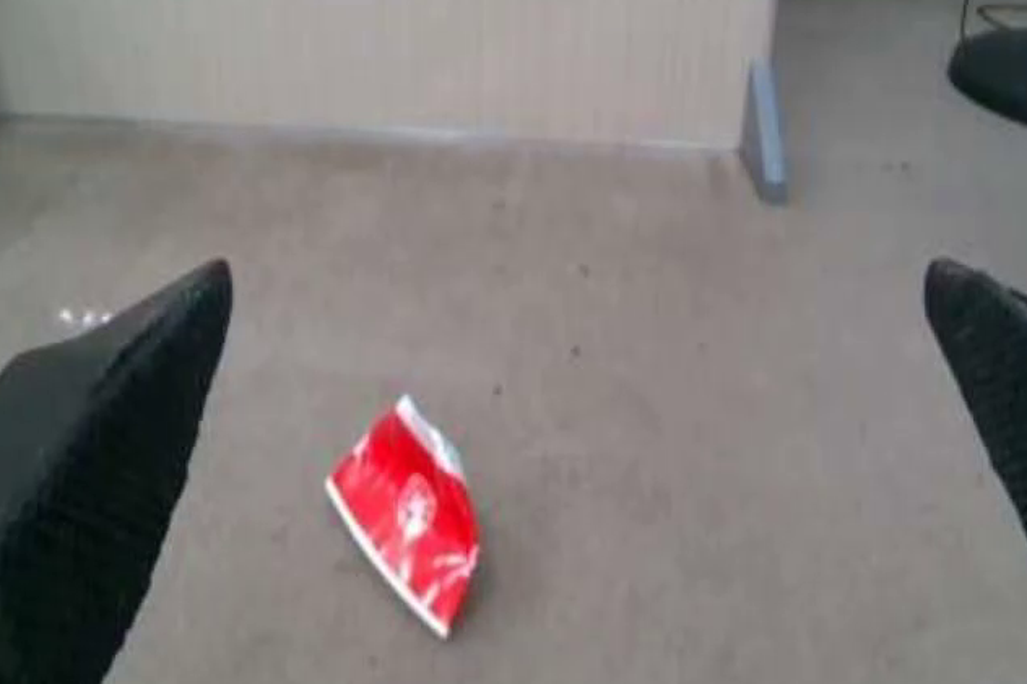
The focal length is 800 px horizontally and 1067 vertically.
- Does a 130 millimetres opening suffice to grasp the carton at 410,515 across its width? True or false?
= True
